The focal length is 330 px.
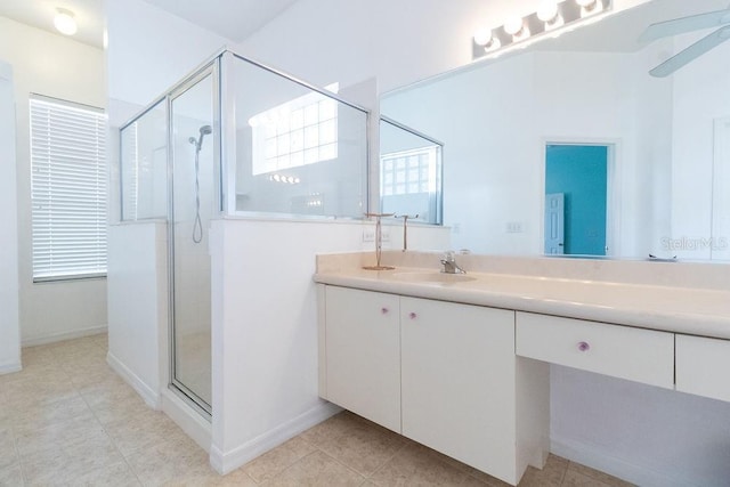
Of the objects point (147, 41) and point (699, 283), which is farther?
point (147, 41)

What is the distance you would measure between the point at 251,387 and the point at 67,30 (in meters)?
3.36

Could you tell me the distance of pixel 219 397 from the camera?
4.62 feet

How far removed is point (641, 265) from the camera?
4.25ft

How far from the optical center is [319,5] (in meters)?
2.51

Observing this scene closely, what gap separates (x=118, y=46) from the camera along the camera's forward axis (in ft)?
8.24

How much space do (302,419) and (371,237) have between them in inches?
42.3

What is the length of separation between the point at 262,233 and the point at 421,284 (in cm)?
74

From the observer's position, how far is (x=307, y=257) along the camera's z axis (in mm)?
1707

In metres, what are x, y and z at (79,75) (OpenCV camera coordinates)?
(-2.75, -1.61, 3.18)

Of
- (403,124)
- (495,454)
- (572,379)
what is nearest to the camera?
(495,454)

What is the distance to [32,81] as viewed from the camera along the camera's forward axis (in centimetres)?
293

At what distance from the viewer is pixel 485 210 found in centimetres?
175

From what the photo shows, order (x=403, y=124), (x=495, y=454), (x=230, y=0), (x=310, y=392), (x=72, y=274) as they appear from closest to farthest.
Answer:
(x=495, y=454) → (x=310, y=392) → (x=403, y=124) → (x=230, y=0) → (x=72, y=274)

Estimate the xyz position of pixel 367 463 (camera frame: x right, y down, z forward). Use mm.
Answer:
(13, 981, 1476)

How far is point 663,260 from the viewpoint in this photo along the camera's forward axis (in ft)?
4.17

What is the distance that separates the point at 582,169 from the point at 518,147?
0.99ft

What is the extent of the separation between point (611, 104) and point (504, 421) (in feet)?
4.41

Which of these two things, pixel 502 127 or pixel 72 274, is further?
pixel 72 274

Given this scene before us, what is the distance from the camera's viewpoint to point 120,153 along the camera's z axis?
2545 mm

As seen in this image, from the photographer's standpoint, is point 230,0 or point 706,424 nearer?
point 706,424

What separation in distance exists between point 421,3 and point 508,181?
116 centimetres

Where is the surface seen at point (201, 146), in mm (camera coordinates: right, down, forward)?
(-888, -526, 1795)
